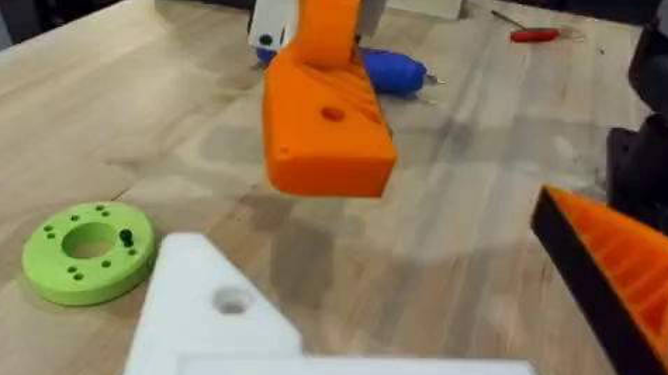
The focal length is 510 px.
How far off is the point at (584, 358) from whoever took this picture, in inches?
approximately 13.6 inches
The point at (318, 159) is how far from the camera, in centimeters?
approximately 16.6 centimeters
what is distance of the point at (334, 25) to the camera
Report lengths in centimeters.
approximately 19.6 centimeters
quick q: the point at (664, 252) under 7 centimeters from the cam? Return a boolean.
false
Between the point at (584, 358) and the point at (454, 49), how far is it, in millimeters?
approximately 494 millimeters
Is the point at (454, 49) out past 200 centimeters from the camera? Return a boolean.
false
